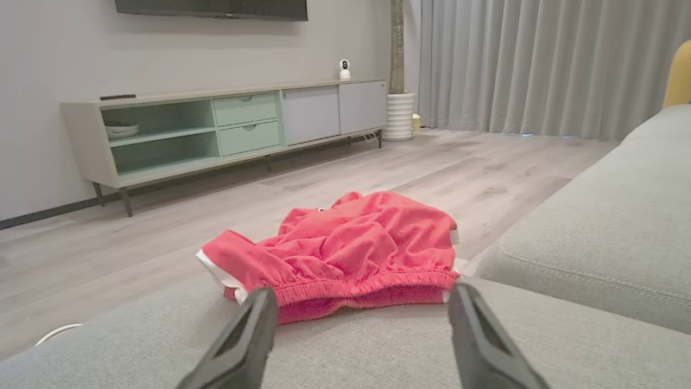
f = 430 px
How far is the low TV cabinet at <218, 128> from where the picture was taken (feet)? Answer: ~7.7 feet
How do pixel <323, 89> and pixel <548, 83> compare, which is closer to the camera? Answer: pixel <323, 89>
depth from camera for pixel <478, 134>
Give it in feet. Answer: ~12.7 feet
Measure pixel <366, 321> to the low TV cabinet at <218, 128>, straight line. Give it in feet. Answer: ~7.0 feet
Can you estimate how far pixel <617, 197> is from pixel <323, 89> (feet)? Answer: ~7.6 feet
